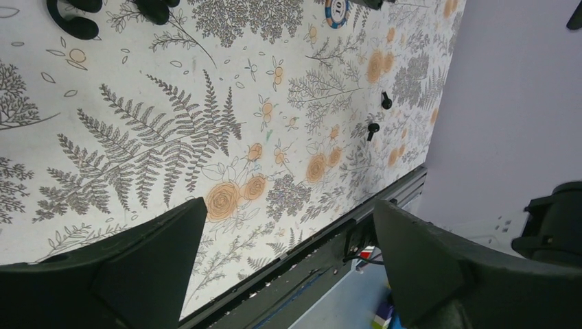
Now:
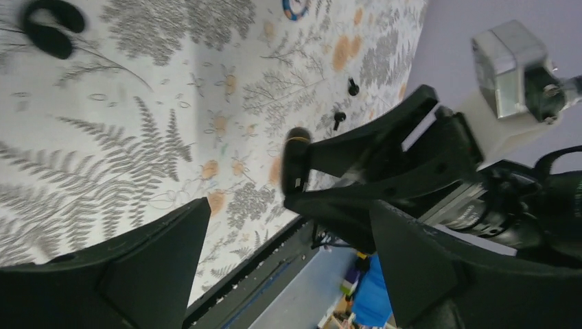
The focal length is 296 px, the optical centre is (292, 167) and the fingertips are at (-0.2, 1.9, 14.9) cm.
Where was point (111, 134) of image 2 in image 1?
[181, 98]
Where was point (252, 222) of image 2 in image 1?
[288, 217]
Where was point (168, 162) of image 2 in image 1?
[222, 135]
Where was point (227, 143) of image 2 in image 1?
[272, 130]
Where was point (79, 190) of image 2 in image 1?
[151, 143]
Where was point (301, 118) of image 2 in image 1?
[338, 121]
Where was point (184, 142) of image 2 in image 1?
[236, 120]
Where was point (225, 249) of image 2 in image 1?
[262, 239]
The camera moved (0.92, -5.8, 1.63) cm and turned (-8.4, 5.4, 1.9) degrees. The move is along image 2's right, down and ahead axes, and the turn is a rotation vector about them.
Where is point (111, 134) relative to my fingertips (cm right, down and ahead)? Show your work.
Same point in image 1: (181, 98)
Lens distortion: small
With the camera's turn undone = (181, 98) rotated by (8.4, -5.4, -1.9) degrees = (138, 51)
Disparity in y = 51 - 134 = -83 px
Pixels from centre = 51 - 167 = -116 px
Depth = (focal length · move down - pixels from centre · move ahead) / disparity = (296 · (-5.8) - (-116) · 1.63) / (-83) = (-1716.8 - (-189.08)) / (-83) = -1527.72 / (-83) = 18.4 cm
Right of the camera ≈ -11.4 cm
Down from the camera ≈ -2.1 cm
Offset = (right, down, depth) - fingertips = (-11.4, -2.1, 18.4) - (-0.2, 1.9, 14.9) = (-11.2, -4.0, 3.5) cm
If I closed now, would that point be between the fingertips? no
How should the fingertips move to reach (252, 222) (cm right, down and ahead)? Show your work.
Same point in image 1: (288, 217)
Lens distortion: small
With the camera's turn undone = (288, 217) rotated by (8.4, -5.4, -1.9) degrees = (261, 174)
Disparity in y = 174 - 222 = -48 px
Pixels from centre = 174 - 167 = 7 px
Depth = (focal length · move down - pixels from centre · move ahead) / disparity = (296 · (-5.8) - 7 · 1.63) / (-48) = (-1716.8 - 11.41) / (-48) = -1728.21 / (-48) = 36.0 cm
Right of the camera = (x - centre x) · depth / focal length = (252 - 292) · 36.0 / 296 = -4.9 cm
Down from the camera = (y - centre y) · depth / focal length = (222 - 167) · 36.0 / 296 = 6.7 cm
Offset = (right, down, depth) - fingertips = (-4.9, 6.7, 36.0) - (-0.2, 1.9, 14.9) = (-4.7, 4.8, 21.1) cm
If I closed now, would that point be between the fingertips? no
